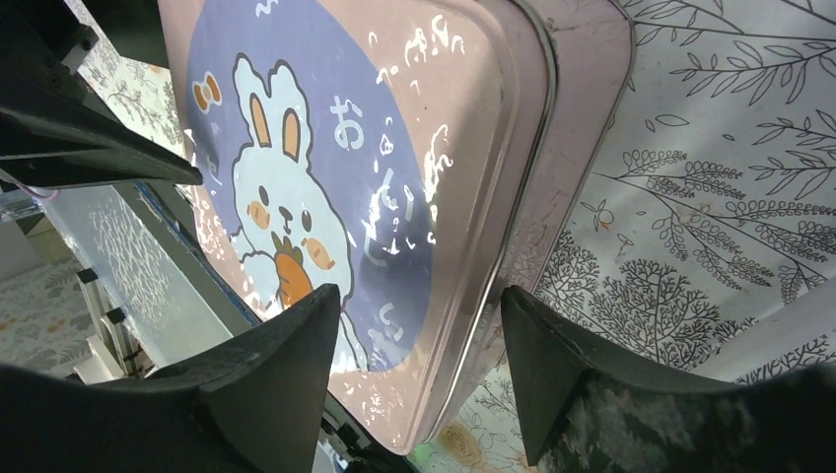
Question: How far does the arm still need to advance before the fingertips are even with the divided tin box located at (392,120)?
Answer: 0.019 metres.

Question: L/R offset to the divided tin box from the tips?
Answer: 0.007 metres left.

